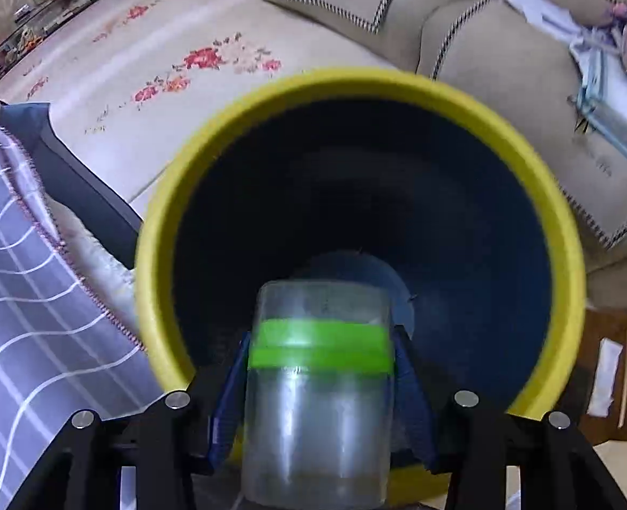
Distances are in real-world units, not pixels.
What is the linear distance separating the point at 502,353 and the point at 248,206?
0.18 metres

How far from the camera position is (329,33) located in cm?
87.4

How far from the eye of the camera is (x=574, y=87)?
45.3cm

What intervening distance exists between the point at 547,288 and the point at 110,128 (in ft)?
3.43

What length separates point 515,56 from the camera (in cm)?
51.0

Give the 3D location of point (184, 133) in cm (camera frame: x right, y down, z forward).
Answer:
(-32.8, -31.0, 75.5)

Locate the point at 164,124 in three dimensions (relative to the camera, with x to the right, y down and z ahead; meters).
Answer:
(-0.400, -0.351, 0.772)

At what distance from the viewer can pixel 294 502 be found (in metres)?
0.07

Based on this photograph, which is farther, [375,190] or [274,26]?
[274,26]

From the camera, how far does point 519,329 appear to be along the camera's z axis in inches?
6.35

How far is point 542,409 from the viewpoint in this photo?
114mm

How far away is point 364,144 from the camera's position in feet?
0.72

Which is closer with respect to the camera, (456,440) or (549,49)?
(456,440)

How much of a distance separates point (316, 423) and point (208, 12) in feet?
4.59

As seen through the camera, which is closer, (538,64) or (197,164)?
(197,164)

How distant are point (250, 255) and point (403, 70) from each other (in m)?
0.81

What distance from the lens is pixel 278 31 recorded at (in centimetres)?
89.1

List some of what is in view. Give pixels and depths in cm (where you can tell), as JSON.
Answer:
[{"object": "yellow-rimmed bin", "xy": [563, 225], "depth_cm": 14.5}, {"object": "clear plastic jar", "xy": [320, 397]}]
